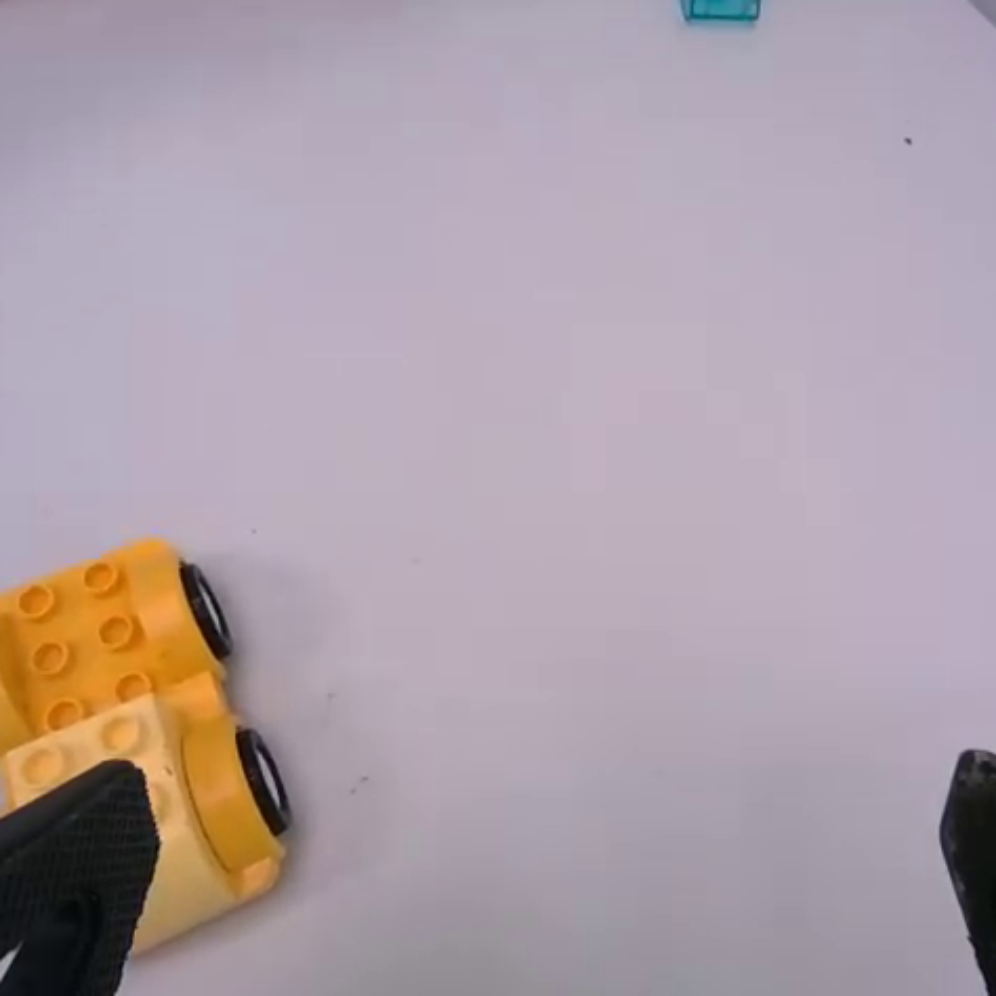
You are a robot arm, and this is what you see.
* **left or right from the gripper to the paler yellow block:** left
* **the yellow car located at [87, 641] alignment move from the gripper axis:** left by 11 centimeters and down by 5 centimeters
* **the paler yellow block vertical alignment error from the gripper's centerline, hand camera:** down by 7 centimeters
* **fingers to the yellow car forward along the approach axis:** 10 centimeters
